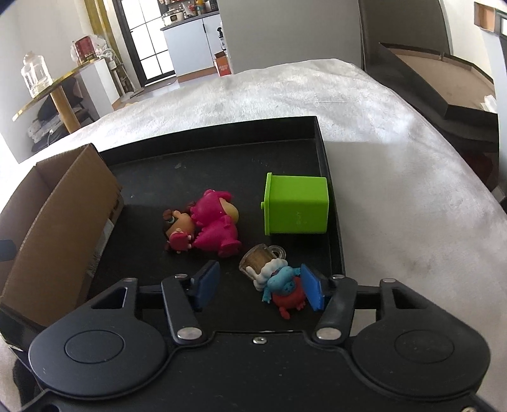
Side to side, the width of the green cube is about 0.05 m.
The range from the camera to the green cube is 0.17 m.
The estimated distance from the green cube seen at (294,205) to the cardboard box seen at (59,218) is 0.21 m.
